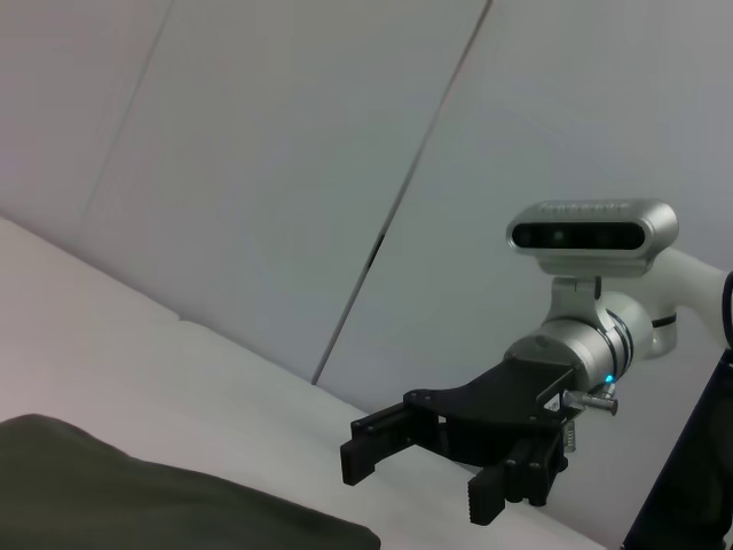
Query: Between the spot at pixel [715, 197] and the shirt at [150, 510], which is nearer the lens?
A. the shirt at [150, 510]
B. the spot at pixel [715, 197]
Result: A.
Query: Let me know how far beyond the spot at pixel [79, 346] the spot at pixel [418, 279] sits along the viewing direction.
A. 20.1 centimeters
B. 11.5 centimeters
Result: A.
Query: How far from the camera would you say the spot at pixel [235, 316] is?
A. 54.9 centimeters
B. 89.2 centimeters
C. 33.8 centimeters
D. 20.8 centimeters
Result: B.
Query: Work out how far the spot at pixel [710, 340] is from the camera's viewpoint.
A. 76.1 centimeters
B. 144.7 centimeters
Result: A.
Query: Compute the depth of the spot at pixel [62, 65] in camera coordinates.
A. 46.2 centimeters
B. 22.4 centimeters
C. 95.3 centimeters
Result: C.
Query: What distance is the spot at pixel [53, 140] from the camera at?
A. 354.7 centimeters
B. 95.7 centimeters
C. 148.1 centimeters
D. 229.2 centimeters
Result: B.
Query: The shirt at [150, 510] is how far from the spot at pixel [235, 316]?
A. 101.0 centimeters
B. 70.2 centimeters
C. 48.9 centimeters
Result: C.
